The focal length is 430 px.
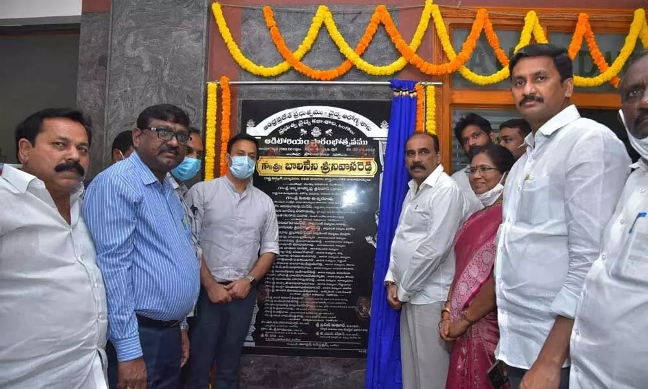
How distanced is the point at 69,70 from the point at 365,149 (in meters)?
3.31

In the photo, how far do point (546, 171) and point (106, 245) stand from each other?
1.63 meters

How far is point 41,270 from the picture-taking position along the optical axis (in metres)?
1.41

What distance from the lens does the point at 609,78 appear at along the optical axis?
11.5ft

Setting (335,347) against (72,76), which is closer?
(335,347)

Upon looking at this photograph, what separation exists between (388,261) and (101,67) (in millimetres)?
2975

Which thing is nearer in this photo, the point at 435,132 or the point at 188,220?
the point at 188,220

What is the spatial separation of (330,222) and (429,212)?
107cm

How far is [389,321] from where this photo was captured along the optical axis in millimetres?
3152

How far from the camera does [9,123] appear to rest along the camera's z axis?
4574 mm

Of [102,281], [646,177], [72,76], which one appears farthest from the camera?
[72,76]

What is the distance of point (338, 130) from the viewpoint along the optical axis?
3.54m

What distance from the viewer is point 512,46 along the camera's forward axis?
12.1 ft

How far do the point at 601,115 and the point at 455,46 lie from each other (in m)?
1.39

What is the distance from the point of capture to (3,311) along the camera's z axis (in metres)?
1.36

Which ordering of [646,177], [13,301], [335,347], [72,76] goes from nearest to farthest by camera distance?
[646,177] < [13,301] < [335,347] < [72,76]

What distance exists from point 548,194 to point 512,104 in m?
2.48

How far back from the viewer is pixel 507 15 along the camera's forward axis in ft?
11.9

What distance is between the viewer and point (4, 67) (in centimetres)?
457

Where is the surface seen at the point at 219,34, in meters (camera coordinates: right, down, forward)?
(-0.90, -1.38, 3.71)

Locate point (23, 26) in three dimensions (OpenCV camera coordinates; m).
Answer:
(-3.00, -1.68, 4.29)

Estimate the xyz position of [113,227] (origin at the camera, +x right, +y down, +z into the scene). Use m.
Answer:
(-0.83, 0.13, 1.70)

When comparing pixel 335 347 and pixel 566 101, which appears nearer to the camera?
pixel 566 101
